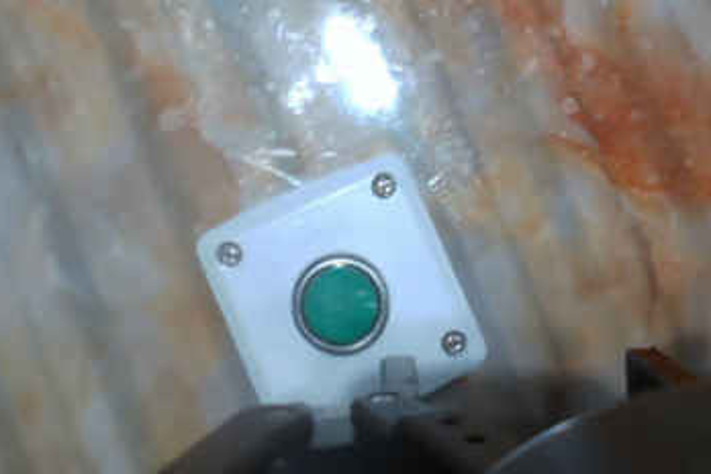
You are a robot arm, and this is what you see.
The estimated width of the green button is 2.4 cm.
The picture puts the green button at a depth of 27.2 cm.
